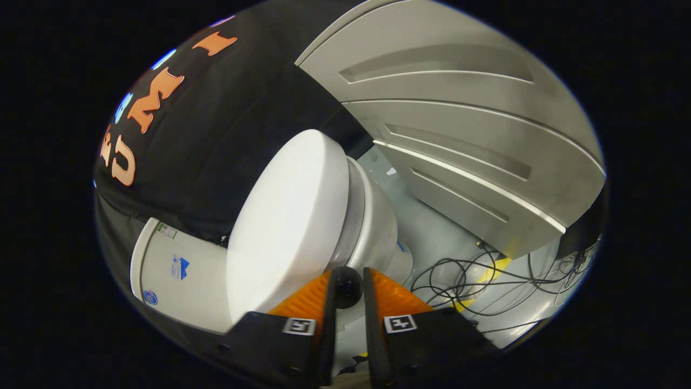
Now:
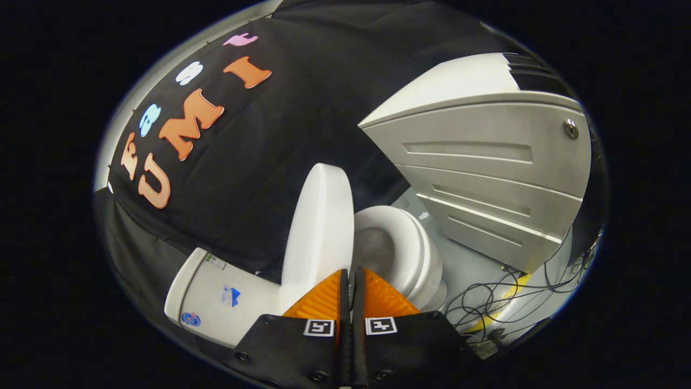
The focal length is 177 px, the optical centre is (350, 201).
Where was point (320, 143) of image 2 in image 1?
[280, 95]
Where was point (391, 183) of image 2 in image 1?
[357, 137]
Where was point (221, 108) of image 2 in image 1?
[182, 77]
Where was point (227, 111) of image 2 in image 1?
[186, 78]
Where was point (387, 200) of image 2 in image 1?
[352, 155]
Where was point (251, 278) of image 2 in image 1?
[200, 245]
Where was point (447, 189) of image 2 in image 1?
[406, 133]
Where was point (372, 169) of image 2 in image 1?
[337, 121]
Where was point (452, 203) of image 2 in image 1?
[416, 152]
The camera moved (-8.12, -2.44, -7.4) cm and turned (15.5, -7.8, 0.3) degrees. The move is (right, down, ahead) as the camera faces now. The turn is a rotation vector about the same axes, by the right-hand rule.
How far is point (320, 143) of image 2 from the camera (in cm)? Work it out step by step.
Same point in image 1: (280, 95)
Lens distortion: too large to triangulate
Depth ~ 87.6 cm
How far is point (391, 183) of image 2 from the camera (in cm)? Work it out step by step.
Same point in image 1: (357, 137)
Lens distortion: too large to triangulate
Depth ~ 115.2 cm
